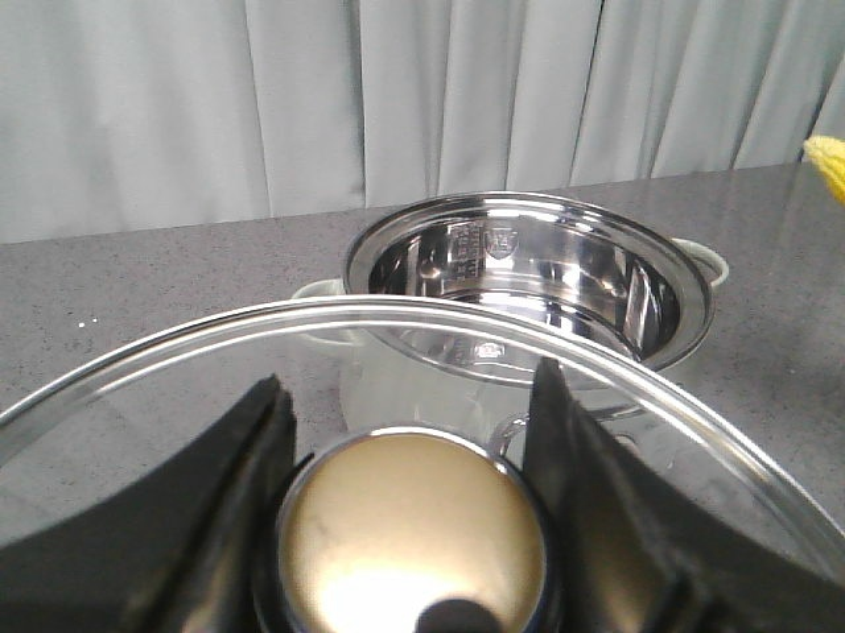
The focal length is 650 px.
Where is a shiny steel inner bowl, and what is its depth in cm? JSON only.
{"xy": [561, 263], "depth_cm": 51.8}
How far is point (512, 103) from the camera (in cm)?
80.4
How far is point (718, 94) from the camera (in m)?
0.873
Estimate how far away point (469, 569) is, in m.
0.090
